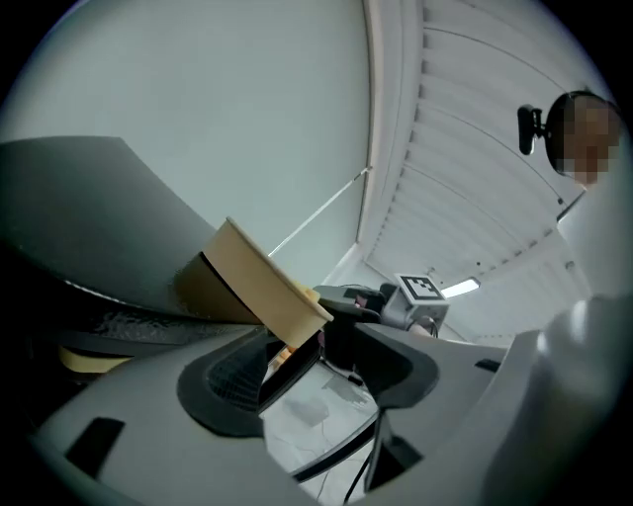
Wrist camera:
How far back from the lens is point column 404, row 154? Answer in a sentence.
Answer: That's 4 ft.
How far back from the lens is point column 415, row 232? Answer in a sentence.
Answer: That's 7 ft.
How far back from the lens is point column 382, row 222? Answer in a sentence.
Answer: That's 8 ft.
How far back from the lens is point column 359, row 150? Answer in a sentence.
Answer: That's 4 ft.
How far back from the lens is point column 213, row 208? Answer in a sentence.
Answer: That's 2 ft.
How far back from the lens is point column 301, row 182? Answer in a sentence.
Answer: That's 3 ft.
